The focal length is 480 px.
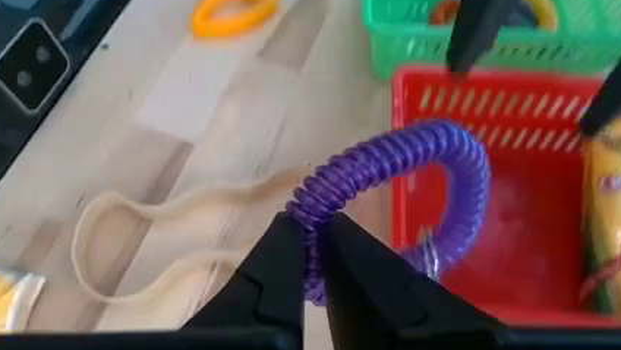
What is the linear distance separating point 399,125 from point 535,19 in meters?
0.143

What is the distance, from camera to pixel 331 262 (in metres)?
0.088

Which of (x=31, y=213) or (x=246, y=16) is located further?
(x=246, y=16)

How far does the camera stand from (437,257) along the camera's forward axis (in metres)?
0.127

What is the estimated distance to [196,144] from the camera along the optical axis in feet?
0.887

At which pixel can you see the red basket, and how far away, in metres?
[527,236], 0.252 metres

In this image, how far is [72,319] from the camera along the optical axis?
0.227 m

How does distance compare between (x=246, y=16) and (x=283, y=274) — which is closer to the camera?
(x=283, y=274)

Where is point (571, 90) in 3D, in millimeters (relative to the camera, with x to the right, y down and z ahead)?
(123, -40, 231)

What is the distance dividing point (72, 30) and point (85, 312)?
0.168 meters

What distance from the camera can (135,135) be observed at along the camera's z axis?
271 mm

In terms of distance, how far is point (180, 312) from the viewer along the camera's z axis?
23.1cm

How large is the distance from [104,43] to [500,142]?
0.251 metres

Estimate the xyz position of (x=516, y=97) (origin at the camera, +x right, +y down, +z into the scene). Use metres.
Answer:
(0.099, -0.038, 0.236)

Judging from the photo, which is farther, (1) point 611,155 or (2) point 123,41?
(2) point 123,41

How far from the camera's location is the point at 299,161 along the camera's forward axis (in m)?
0.268

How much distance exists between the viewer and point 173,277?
9.36 inches

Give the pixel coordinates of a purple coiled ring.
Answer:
(418,183)

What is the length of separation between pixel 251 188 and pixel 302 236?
0.162m

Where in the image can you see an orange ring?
[236,8]
